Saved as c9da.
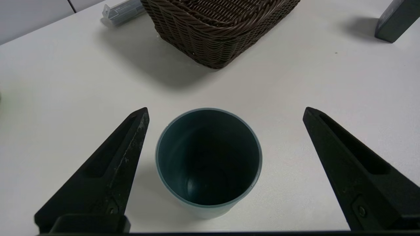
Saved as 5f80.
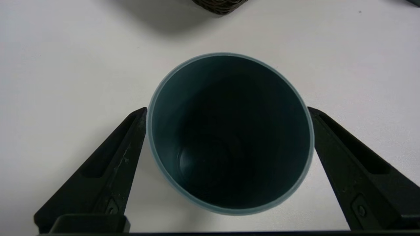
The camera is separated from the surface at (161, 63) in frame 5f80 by 222 millimeters.
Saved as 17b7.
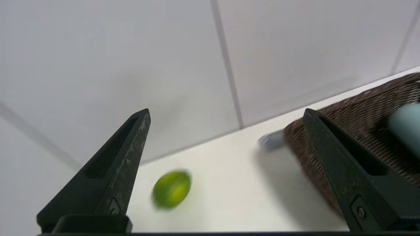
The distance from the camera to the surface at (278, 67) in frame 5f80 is 240 millimeters.
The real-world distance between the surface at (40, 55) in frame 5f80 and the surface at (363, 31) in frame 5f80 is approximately 383 millimeters.
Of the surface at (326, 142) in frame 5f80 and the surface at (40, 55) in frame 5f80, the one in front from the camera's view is the surface at (326, 142) in frame 5f80.
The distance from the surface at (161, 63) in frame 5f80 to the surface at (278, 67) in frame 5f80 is 130 millimeters.
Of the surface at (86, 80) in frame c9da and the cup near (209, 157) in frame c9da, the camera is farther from the surface at (86, 80) in frame c9da.
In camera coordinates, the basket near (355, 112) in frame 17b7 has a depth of 404 millimeters.
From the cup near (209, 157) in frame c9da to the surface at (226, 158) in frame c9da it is 22 millimeters.
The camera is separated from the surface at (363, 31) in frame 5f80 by 278 millimeters.
